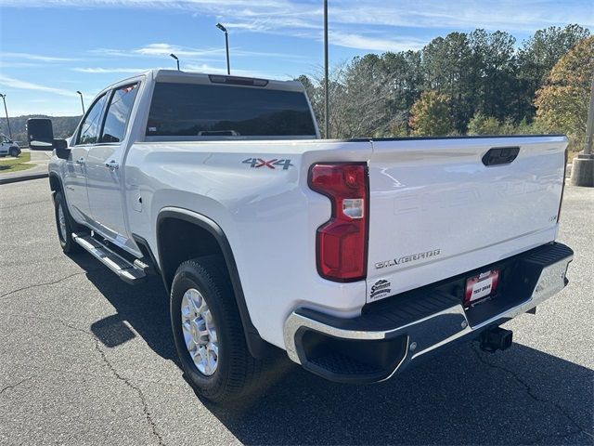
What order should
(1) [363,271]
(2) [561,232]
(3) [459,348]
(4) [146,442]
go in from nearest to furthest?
(1) [363,271]
(4) [146,442]
(3) [459,348]
(2) [561,232]

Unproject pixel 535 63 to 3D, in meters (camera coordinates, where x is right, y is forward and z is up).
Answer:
(29.33, 55.78, 19.54)

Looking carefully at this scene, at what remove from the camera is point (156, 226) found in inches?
123

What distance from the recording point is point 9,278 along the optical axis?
5.41 m

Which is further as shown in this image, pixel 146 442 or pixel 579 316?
pixel 579 316

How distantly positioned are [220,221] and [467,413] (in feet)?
5.98

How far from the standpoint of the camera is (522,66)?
188 ft

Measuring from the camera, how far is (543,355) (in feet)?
10.8

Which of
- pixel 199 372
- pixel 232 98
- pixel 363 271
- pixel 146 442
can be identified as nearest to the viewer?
pixel 363 271

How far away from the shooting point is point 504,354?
3340 mm

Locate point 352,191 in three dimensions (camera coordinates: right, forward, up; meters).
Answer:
(0.23, 1.92, 0.13)

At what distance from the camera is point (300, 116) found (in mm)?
4715

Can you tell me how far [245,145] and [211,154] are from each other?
0.31 meters

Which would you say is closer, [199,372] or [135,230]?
[199,372]

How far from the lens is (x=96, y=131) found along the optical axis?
475cm

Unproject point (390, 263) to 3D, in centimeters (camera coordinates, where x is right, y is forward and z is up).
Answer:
(43, 209, -19)

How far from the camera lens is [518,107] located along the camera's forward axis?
57.1 meters

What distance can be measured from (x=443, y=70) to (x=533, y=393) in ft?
213

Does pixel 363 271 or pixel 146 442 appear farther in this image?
pixel 146 442

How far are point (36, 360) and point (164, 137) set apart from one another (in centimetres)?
197

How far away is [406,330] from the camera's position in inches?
77.9

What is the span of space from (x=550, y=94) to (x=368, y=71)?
10.1 metres

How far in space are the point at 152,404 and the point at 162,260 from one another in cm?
95
